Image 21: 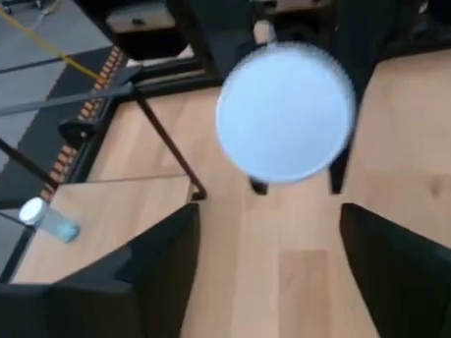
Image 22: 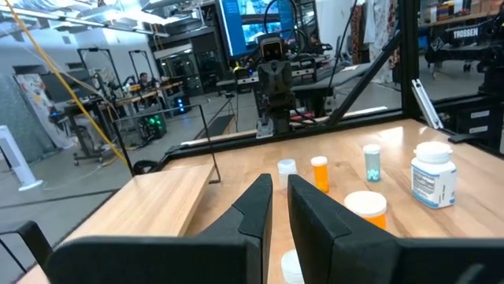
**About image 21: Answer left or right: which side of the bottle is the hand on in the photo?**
Right.

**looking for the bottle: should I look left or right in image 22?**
Right.

